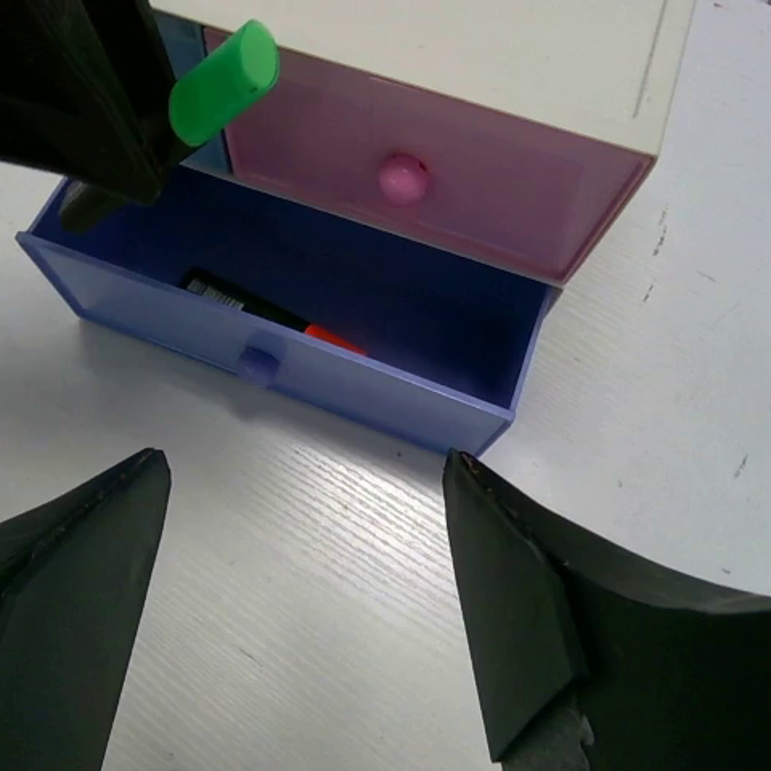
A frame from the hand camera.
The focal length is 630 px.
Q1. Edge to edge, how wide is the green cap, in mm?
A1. 19

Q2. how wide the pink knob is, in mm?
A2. 18

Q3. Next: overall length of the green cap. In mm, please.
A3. 39

